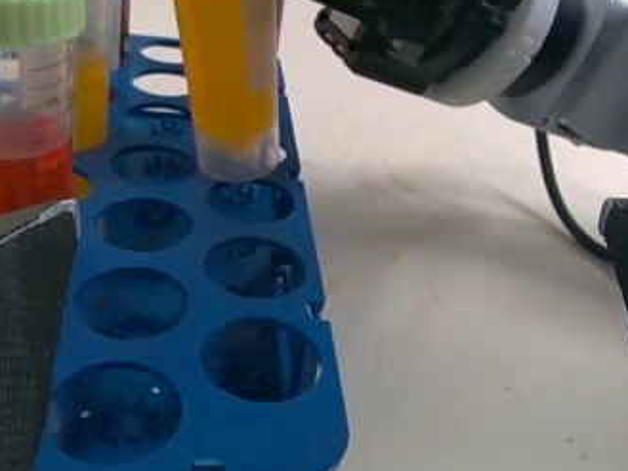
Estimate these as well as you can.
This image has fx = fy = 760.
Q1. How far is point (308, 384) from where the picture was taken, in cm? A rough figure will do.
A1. 18

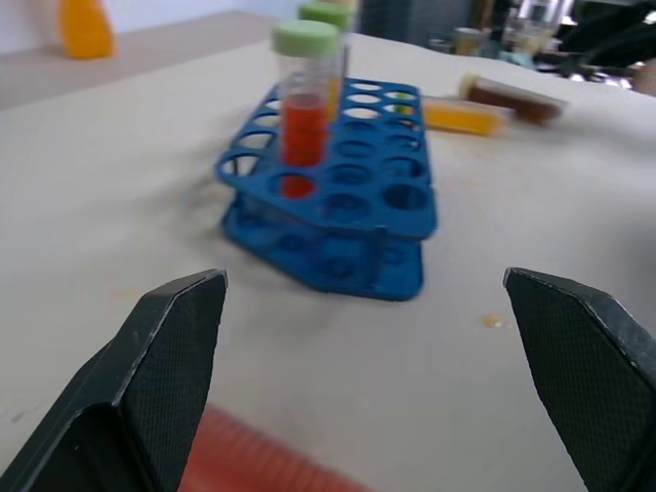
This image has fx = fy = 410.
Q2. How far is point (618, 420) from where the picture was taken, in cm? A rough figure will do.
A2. 6

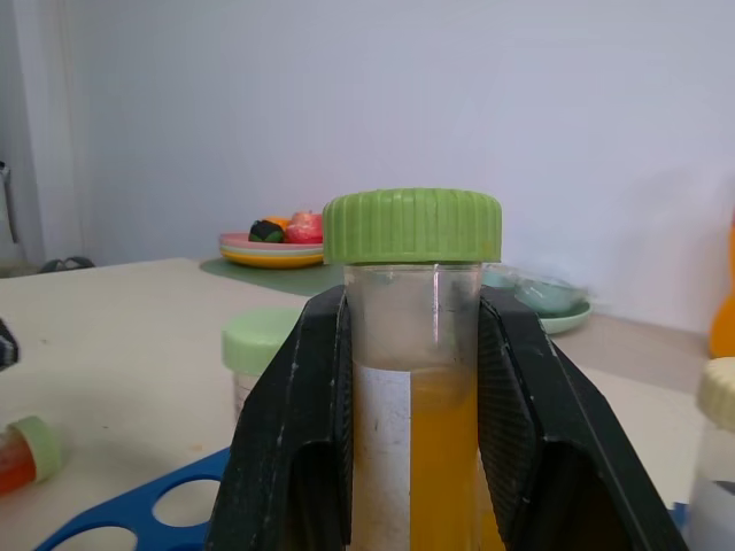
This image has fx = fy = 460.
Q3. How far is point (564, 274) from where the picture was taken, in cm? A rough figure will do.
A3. 59

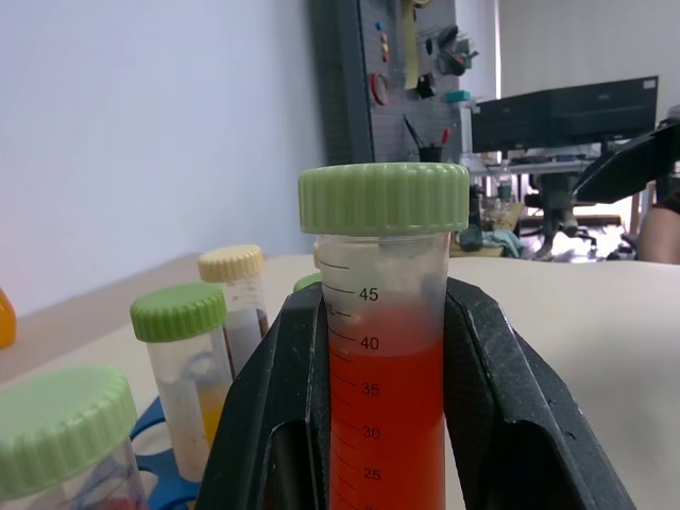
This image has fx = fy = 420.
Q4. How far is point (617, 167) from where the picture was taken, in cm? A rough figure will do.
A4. 22

